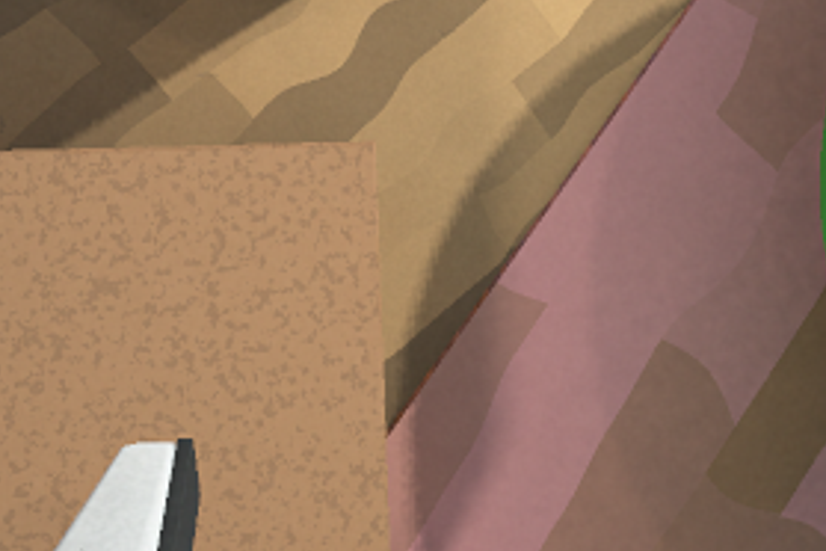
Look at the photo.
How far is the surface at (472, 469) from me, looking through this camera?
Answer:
199 millimeters
